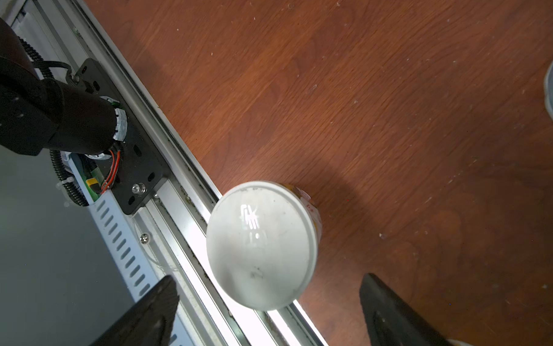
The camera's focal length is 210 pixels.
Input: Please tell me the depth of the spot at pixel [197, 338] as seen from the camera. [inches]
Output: 7.7 in
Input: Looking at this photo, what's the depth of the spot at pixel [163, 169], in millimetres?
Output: 215 mm
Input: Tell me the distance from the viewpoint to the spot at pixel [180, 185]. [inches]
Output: 8.8 in
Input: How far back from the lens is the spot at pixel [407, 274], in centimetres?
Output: 15.9 cm
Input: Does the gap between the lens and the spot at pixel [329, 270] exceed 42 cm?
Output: No
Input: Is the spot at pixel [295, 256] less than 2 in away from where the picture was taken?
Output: No
